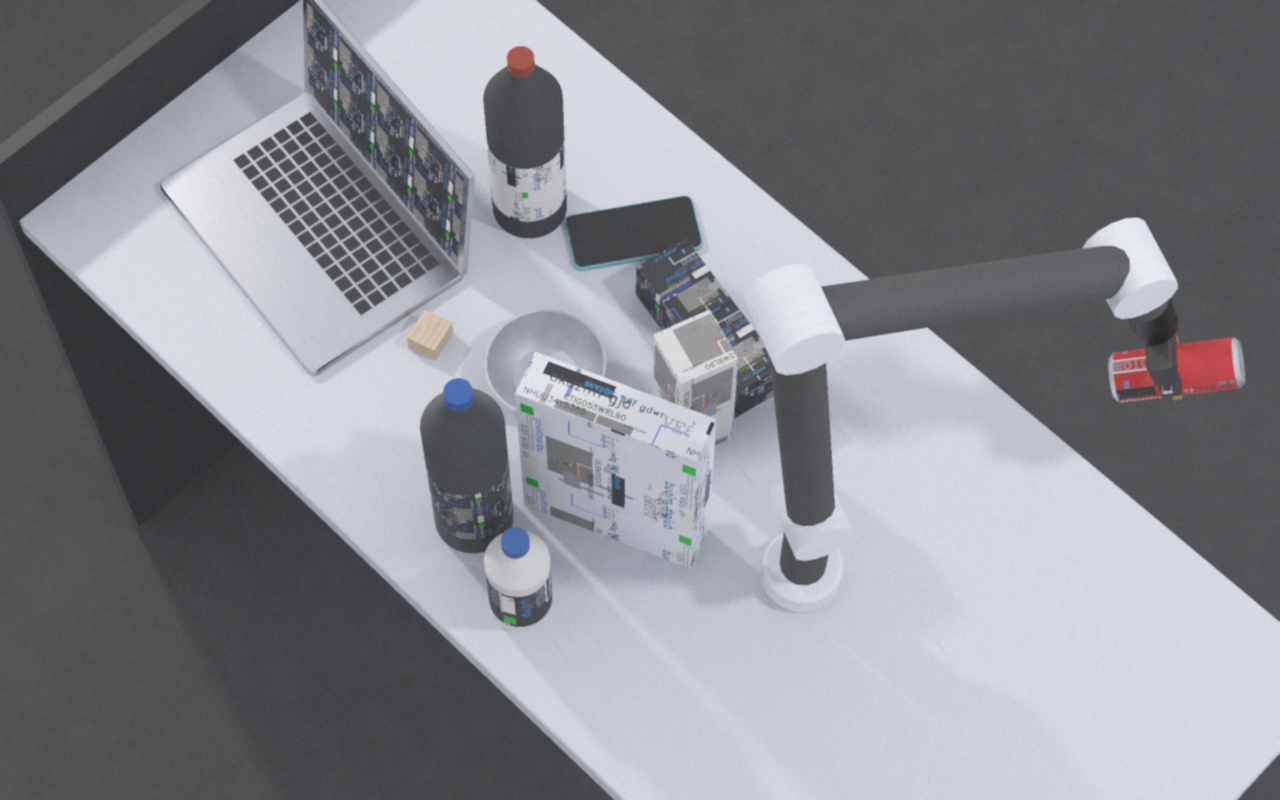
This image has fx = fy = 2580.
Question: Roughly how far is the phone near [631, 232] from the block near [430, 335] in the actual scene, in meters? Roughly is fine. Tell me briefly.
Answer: Estimated: 0.3 m.

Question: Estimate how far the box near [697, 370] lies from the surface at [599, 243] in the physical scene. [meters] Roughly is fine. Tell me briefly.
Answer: Roughly 0.3 m in a straight line.

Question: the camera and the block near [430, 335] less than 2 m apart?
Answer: No

